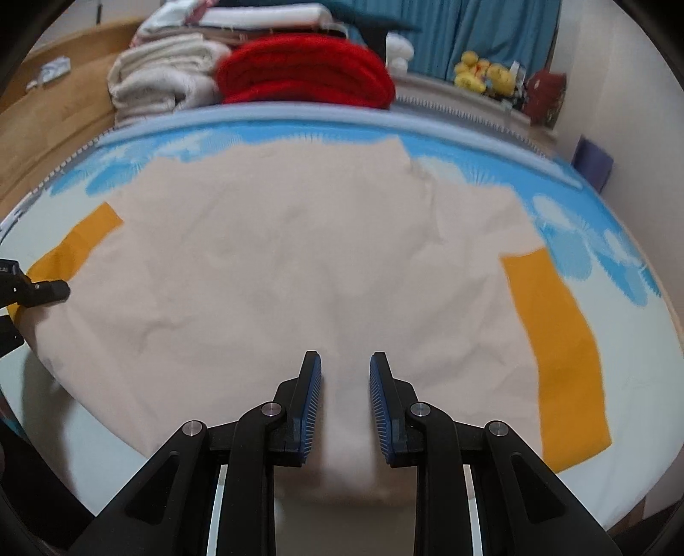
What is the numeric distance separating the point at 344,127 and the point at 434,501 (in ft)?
2.280

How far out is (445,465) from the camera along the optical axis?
0.054m

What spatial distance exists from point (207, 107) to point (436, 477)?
37.05 inches

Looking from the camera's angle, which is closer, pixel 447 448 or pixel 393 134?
pixel 447 448

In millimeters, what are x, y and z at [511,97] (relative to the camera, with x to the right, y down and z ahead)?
(882, -1002, 887)

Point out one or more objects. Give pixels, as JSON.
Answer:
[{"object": "beige garment", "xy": [290, 256]}]

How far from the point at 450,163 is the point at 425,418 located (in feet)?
1.890

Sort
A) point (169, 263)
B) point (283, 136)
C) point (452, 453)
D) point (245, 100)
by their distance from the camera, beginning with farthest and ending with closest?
point (245, 100), point (283, 136), point (169, 263), point (452, 453)

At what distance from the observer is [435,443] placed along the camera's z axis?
63 millimetres

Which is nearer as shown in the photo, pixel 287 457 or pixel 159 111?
pixel 287 457

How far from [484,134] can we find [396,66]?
55.2 cm

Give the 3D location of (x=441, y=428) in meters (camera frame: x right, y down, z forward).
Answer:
(0.030, 0.042, 0.069)

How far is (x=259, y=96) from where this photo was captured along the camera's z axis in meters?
0.630

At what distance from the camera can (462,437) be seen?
0.070 meters

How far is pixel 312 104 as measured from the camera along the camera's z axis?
637mm

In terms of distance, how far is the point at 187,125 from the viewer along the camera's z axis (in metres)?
0.565

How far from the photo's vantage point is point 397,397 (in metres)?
0.088

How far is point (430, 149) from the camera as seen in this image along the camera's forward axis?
1.789 feet
